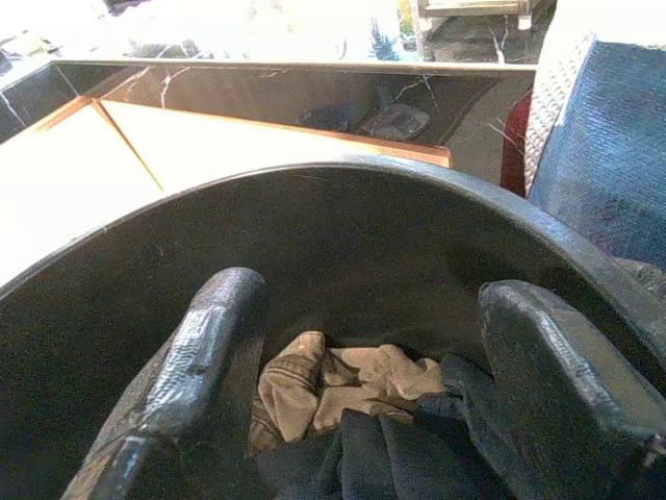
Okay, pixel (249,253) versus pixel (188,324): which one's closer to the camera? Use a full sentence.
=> Between pixel (249,253) and pixel (188,324), the one that comes first in depth is pixel (188,324).
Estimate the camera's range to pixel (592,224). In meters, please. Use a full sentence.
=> Along the camera's viewing axis, pixel (592,224) is 0.300 m out.
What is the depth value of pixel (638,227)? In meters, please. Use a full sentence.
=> Pixel (638,227) lies at roughly 0.267 m from the camera.
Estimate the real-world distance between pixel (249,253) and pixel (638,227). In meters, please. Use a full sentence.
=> The vector from pixel (249,253) to pixel (638,227) has a length of 0.246 m.
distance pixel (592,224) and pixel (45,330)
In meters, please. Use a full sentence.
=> Pixel (592,224) and pixel (45,330) are 0.355 m apart.
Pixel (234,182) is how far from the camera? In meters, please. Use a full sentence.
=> The depth of pixel (234,182) is 0.218 m.
